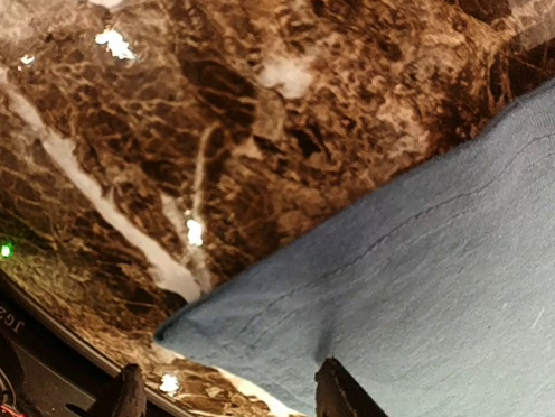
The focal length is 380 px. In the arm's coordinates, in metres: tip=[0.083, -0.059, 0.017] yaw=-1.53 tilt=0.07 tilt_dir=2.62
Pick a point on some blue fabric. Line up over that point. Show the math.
Blue fabric: at (445, 286)
Spot straight below the gripper: (232, 360)
Gap right in the image ~ 0.056 m
Gap up in the image ~ 0.024 m
Image right, in the arm's axes = (cos(yaw), sin(yaw)) = (cos(-1.53), sin(-1.53)) = (0.041, -0.999)
Image up, in the arm's axes = (-sin(yaw), cos(yaw)) = (0.999, 0.041)
Move = gap right * image right + gap up * image up = 0.056 * (0.041, -0.999) + 0.024 * (0.999, 0.041) = (0.026, -0.055) m
New position = tip + move = (0.083, -0.059) + (0.026, -0.055) = (0.109, -0.114) m
Distance to move = sqrt(0.026**2 + (-0.055)**2) = 0.061 m
Lined up to begin with (within 0.02 m)? 0.061 >= 0.02, so no
